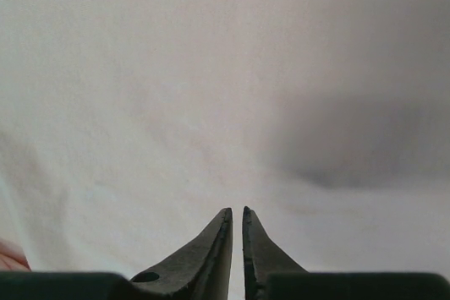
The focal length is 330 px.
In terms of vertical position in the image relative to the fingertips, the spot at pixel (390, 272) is further down.
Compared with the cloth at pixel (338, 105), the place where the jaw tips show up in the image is lower.
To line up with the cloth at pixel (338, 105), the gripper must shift right.
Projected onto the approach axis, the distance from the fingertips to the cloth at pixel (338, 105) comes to 4.9 centimeters.
